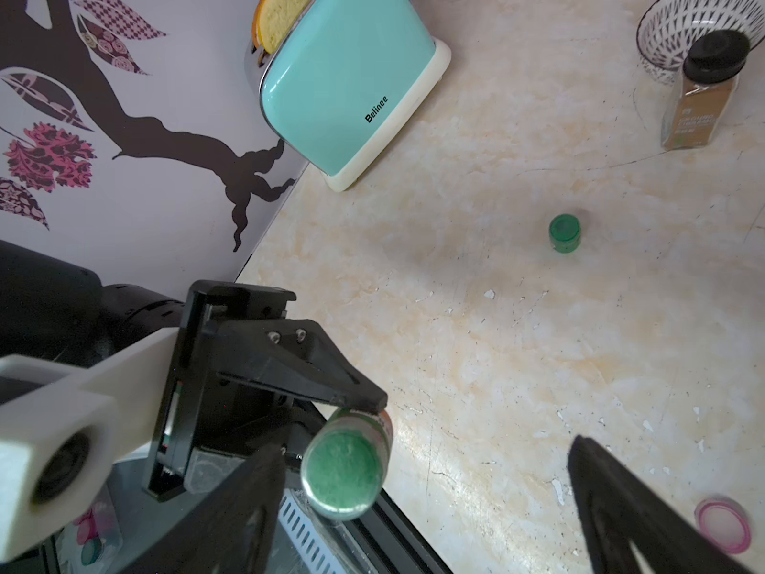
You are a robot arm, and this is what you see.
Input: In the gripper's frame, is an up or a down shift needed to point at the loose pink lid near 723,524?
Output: down
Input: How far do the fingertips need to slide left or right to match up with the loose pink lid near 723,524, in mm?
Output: right by 249
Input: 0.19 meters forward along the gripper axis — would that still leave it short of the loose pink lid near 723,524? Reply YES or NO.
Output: NO
